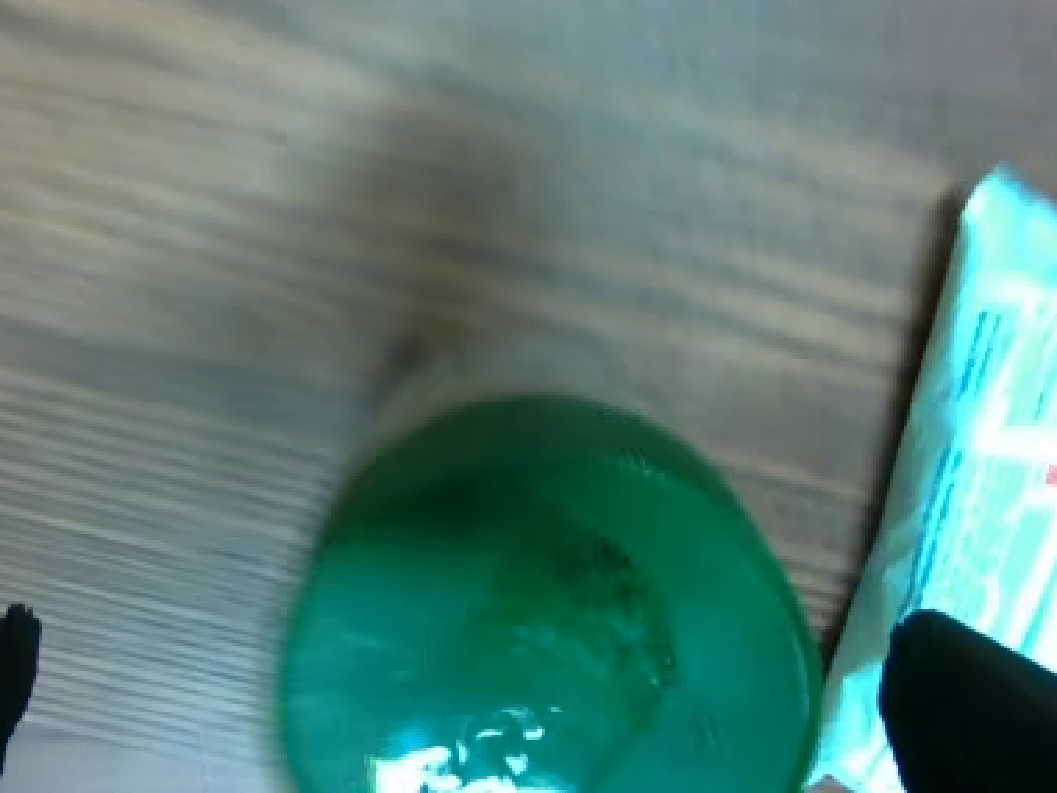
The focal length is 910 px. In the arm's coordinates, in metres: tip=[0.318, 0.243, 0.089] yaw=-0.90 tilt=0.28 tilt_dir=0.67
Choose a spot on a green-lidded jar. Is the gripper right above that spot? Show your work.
Green-lidded jar: pixel (549, 674)
Spot straight below the gripper: (454, 628)
Gap right in the picture ≈ 0.010 m
Gap up in the picture ≈ -0.005 m
Picture right, in the arm's axes = (cos(yaw), sin(yaw)) = (cos(-0.90), sin(-0.90)) = (0.622, -0.783)
Picture up, in the arm's axes = (-sin(yaw), cos(yaw)) = (0.783, 0.622)
Move = gap right × picture right + gap up × picture up = 0.010 × (0.622, -0.783) + (-0.005) × (0.783, 0.622) = (0.002, -0.011) m
Goal = tip + move = (0.318, 0.243) + (0.002, -0.011) = (0.320, 0.232) m
Distance to move = √(0.002² + (-0.011)²) = 0.011 m
Lined up (within 0.02 m)? 0.011 < 0.02, so yes
